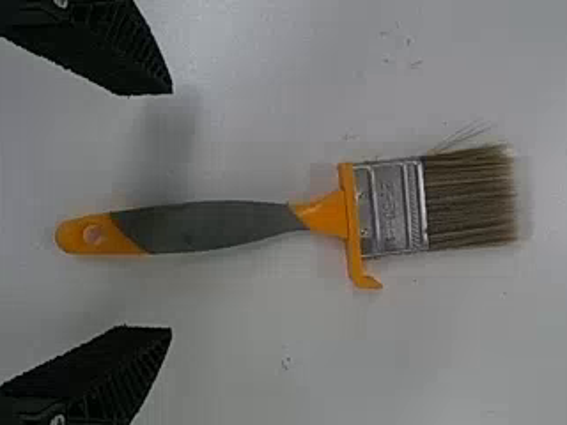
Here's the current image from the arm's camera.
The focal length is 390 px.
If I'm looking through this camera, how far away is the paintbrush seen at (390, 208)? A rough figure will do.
19cm

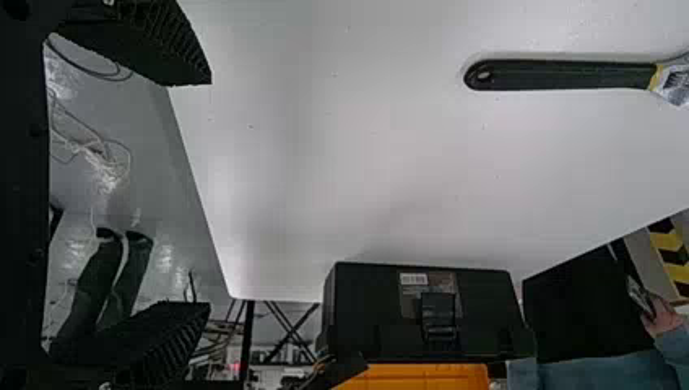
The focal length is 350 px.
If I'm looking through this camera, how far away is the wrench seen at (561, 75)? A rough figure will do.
24cm

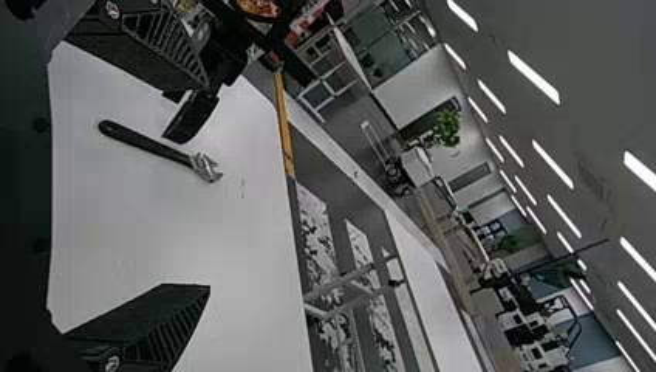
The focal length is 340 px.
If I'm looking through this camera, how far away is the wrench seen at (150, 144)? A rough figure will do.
47cm

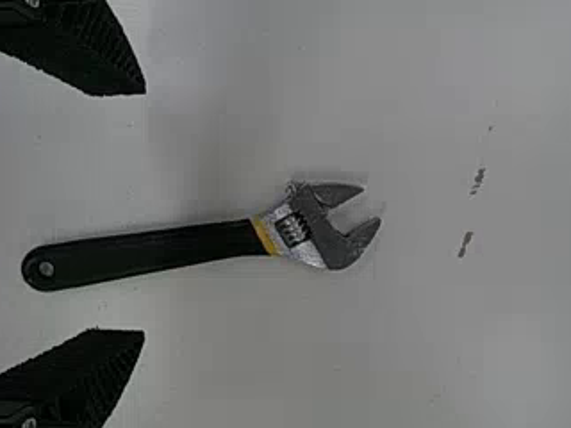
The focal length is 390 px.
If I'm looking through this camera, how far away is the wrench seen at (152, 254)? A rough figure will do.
21cm

